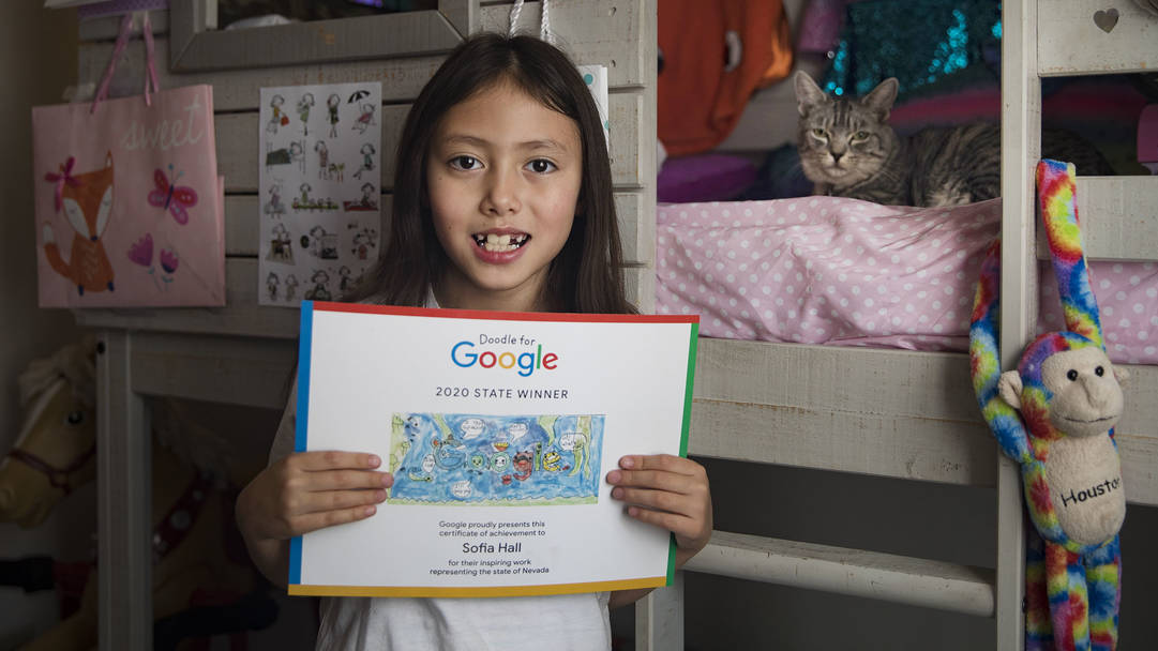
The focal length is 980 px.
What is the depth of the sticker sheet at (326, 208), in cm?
146.4
